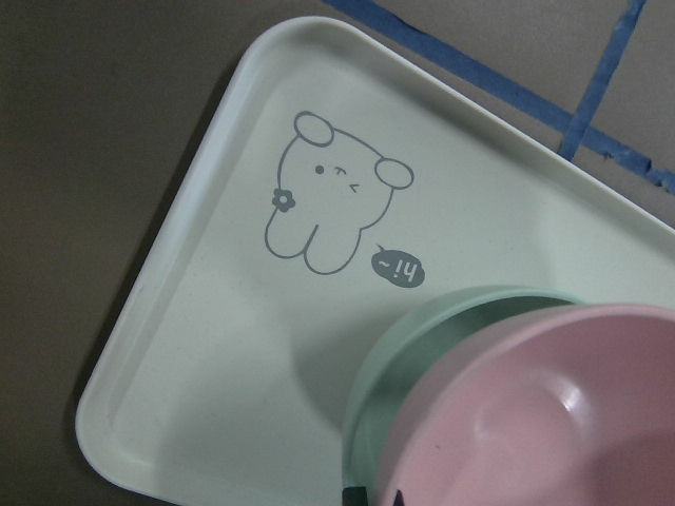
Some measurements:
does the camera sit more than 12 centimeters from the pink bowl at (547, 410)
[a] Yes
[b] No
[a] Yes
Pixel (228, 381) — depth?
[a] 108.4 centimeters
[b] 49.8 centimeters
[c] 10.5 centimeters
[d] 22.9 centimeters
[d] 22.9 centimeters
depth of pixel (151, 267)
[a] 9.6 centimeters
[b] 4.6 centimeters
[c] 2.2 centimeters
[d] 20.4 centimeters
[d] 20.4 centimeters
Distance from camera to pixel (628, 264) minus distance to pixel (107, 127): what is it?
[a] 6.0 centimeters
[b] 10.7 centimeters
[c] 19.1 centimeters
[a] 6.0 centimeters
